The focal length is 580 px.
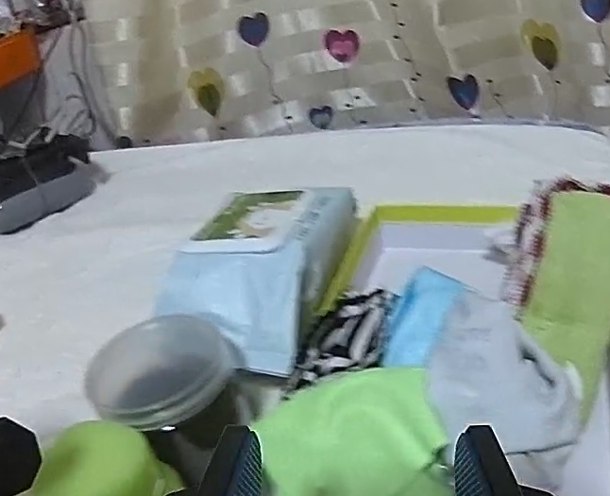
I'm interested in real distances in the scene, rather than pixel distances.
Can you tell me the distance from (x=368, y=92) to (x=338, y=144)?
0.236 metres

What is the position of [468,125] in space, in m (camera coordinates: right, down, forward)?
(0.176, -0.136, 0.609)

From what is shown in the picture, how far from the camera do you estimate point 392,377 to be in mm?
229

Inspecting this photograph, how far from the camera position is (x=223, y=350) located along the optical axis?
25.3 cm

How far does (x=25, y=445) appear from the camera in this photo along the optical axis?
12.6cm

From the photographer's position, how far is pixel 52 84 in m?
0.960

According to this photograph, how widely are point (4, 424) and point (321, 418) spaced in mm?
127

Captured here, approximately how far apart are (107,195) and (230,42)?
11.42 inches

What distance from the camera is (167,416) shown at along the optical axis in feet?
0.743

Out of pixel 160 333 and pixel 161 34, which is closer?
pixel 160 333

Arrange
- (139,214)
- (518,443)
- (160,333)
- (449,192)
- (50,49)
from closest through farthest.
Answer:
(518,443) → (160,333) → (449,192) → (139,214) → (50,49)

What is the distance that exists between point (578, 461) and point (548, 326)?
2.50 inches

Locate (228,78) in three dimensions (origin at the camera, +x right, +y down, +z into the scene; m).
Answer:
(-0.110, -0.238, 0.793)

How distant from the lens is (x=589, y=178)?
46.2 centimetres

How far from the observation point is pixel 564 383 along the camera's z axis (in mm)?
206

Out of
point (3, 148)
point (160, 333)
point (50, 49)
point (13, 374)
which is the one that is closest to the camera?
point (160, 333)

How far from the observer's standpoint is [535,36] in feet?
2.381

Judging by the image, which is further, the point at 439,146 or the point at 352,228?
the point at 439,146

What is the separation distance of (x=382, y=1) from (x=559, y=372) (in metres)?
0.681

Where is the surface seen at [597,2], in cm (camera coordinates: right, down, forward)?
(36.9, -32.8, 63.8)

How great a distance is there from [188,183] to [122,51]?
288mm

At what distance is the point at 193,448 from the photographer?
0.239 m
